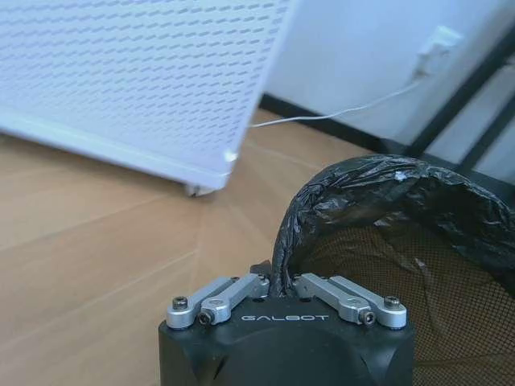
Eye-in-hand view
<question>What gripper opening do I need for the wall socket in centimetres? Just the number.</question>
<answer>7.5</answer>
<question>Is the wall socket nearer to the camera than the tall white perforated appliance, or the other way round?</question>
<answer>tall white perforated appliance</answer>
